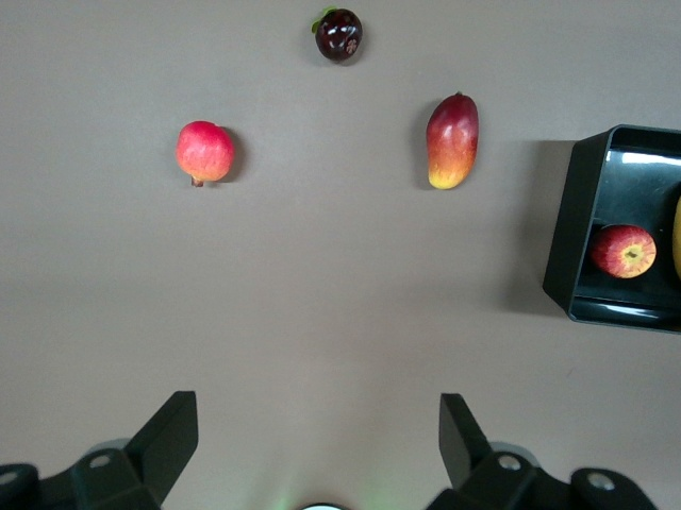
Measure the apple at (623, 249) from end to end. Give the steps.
Physical size ≈ 7.1 cm
Endpoints: (623, 225), (623, 278)
Apparent size = 278 - 225 = 53 px
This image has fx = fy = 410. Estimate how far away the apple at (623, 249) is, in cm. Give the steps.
Distance from the camera = focal length * physical size / apparent size = 410 * 7.1 / 53 = 54.9 cm
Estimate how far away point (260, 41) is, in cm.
56.5
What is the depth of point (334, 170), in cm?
59.5
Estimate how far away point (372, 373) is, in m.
0.655
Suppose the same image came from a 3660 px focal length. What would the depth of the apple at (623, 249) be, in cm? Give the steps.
Distance from the camera = focal length * physical size / apparent size = 3660 * 7.1 / 53 = 490.3 cm
